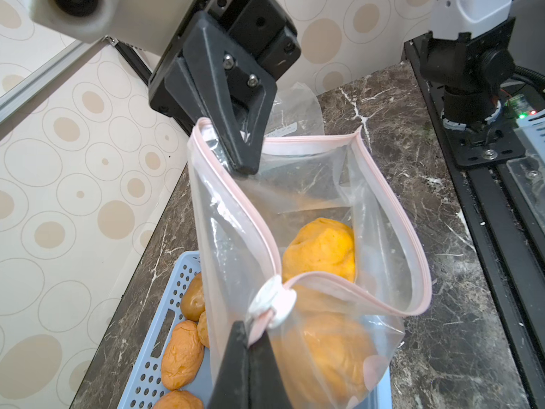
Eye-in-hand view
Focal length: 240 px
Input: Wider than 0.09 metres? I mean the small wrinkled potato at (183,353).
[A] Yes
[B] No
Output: B
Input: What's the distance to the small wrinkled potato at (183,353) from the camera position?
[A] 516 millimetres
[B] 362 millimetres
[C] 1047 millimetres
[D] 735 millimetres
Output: B
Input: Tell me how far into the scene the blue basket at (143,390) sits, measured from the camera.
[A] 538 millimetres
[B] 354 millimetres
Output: B
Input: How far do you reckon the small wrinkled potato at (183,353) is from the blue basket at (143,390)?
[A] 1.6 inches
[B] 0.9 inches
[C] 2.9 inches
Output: C
